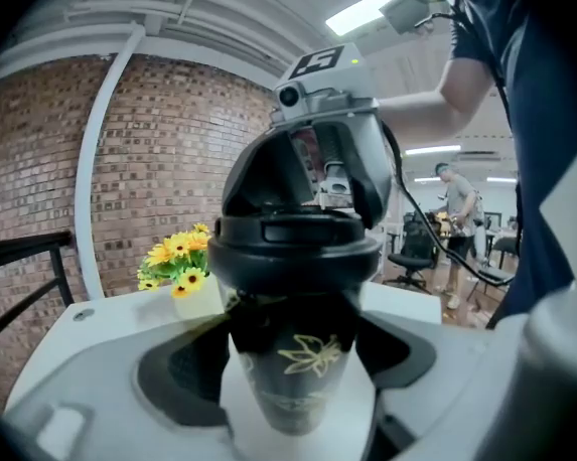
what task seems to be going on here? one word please grasping
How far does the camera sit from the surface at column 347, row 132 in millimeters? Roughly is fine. 89 mm
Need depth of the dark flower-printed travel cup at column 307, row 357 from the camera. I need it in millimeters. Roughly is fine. 83 mm
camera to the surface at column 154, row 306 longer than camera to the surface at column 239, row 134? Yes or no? no
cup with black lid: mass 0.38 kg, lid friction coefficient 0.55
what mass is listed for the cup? 0.38 kg
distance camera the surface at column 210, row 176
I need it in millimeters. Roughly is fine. 1018 mm
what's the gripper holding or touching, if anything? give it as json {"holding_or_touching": "dark cup with a black lid"}
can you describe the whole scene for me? a dark cup with a black lid and a floral print is up close between the gripper's jaws, with another handheld gripper device right behind it. there's a white table with yellow flowers on it and a brick wall in the background. on the right someone in dark blue stands close by, and another person is further back in a room with office chairs.
